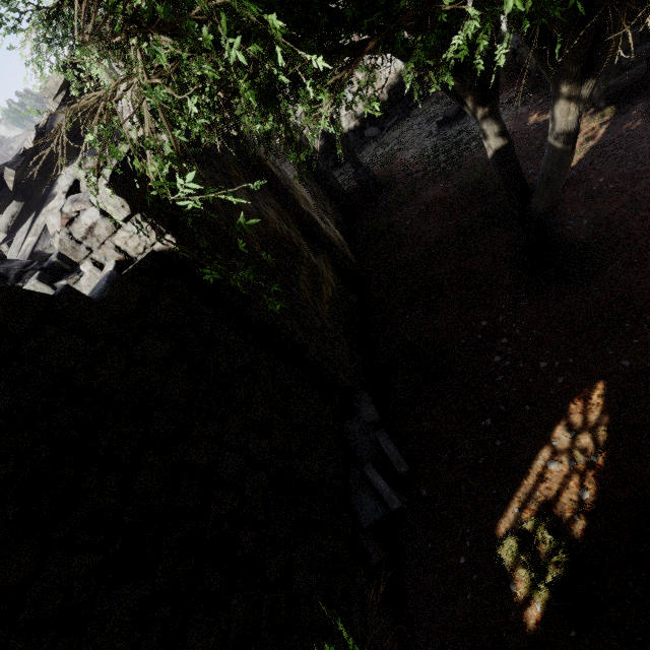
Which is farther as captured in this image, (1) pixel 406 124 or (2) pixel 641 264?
(1) pixel 406 124

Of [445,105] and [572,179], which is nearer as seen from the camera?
[572,179]

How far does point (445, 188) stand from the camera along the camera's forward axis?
11164 millimetres

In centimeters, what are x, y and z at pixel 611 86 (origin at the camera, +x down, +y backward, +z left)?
(-607, -828, -731)

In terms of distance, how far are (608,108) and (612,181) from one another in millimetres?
3063

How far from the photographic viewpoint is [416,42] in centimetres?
238

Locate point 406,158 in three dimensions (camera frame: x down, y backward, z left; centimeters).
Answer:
(-728, -1426, -359)

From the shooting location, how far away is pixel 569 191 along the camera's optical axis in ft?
25.9

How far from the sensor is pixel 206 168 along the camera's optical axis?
5.84 meters

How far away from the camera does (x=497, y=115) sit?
5.25 metres

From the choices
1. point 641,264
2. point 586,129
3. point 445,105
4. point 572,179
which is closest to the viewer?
point 641,264

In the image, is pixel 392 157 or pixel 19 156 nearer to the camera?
pixel 19 156

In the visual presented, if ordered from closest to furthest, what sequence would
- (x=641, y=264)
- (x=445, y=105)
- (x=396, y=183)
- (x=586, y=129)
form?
(x=641, y=264)
(x=586, y=129)
(x=396, y=183)
(x=445, y=105)

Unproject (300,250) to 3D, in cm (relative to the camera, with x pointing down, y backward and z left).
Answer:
(-182, -794, 61)

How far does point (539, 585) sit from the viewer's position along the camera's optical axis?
13.9ft

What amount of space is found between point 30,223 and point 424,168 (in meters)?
13.2

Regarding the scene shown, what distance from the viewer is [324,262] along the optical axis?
9.09m

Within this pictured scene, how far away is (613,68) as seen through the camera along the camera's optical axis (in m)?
8.02

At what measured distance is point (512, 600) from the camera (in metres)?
4.45

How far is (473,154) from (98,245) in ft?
38.8

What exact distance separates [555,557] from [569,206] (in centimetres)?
726

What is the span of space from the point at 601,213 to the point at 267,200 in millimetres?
7369

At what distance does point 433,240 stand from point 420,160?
213 inches
